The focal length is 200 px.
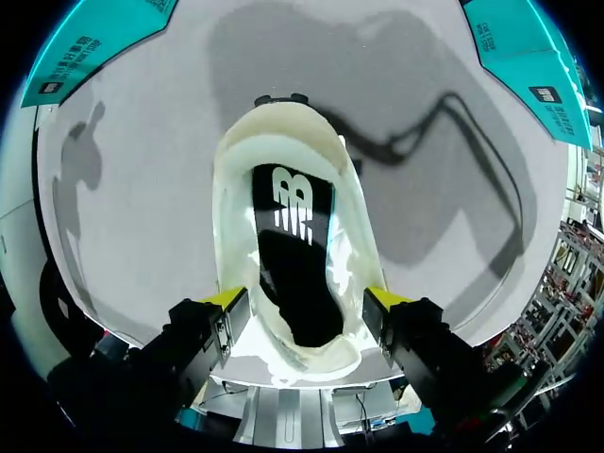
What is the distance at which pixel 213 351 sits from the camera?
0.061 metres

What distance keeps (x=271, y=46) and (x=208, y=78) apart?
0.067m

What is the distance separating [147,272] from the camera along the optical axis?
211 millimetres

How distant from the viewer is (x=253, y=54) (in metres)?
0.136

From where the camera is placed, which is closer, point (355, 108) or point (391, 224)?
point (355, 108)

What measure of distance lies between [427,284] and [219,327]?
0.255 m

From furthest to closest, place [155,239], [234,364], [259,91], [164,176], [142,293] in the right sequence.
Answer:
[234,364] > [142,293] > [155,239] > [164,176] > [259,91]

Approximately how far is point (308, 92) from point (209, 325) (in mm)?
180

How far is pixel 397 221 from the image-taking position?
19.2cm

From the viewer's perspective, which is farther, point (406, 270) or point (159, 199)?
point (406, 270)

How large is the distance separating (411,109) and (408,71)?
44 millimetres

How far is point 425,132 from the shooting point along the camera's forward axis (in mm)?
162

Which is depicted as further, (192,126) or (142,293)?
(142,293)

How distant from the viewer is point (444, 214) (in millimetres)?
191

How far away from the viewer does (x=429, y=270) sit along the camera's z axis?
0.216m

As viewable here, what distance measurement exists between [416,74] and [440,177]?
0.114 metres

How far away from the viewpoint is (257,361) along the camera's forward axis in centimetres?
27.3

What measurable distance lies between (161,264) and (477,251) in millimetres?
438

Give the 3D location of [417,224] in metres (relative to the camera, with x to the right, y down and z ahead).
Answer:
(0.121, 0.007, 0.194)

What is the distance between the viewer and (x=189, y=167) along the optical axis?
0.556ft

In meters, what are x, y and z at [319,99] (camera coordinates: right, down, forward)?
(0.011, -0.103, 0.154)

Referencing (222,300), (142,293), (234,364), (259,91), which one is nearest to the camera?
(222,300)

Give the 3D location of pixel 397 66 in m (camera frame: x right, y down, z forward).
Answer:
(0.090, -0.148, 0.140)
